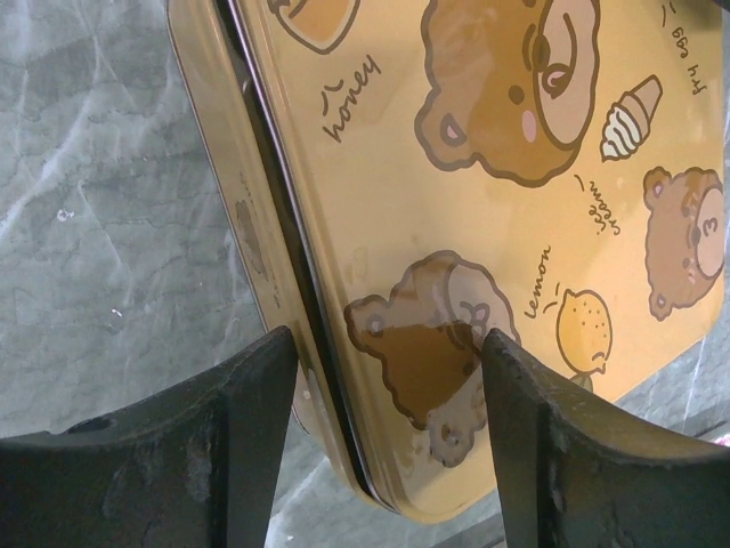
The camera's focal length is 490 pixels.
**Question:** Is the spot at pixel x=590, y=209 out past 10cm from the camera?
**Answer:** Yes.

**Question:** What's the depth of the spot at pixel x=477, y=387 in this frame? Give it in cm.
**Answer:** 15.0cm.

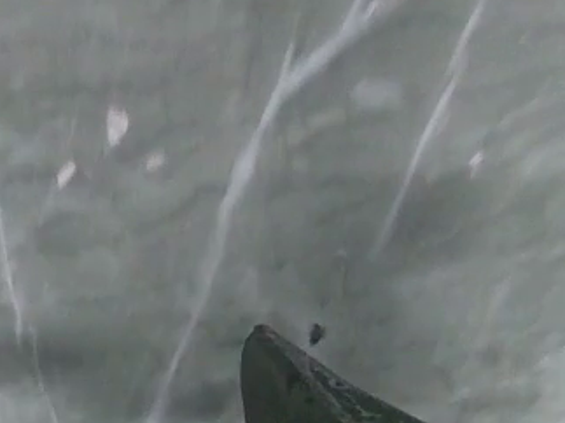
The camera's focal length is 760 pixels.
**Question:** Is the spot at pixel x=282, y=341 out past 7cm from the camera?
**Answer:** Yes.

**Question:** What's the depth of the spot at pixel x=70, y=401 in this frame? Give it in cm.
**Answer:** 15.6cm.

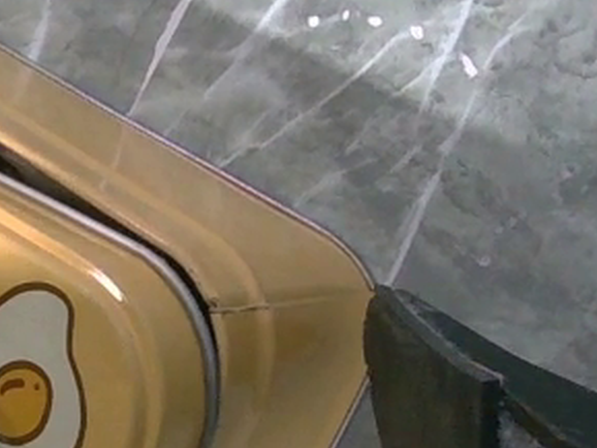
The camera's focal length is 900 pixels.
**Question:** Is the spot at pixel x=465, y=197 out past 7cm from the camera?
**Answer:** Yes.

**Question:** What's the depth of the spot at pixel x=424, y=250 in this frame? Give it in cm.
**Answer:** 17.4cm.

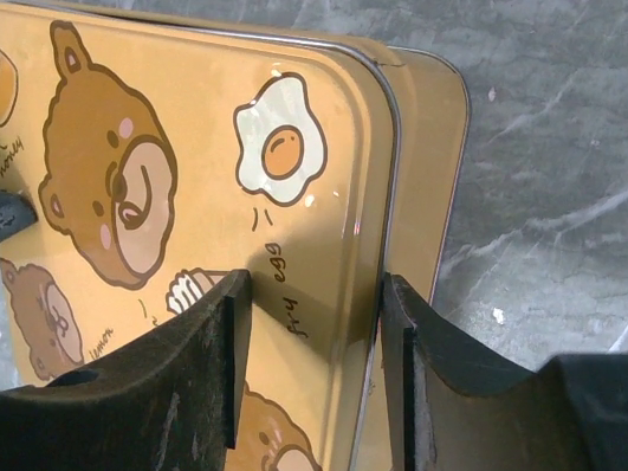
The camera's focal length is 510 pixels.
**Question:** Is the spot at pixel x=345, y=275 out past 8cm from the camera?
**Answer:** Yes.

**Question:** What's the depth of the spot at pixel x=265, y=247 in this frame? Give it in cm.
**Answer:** 13.7cm.

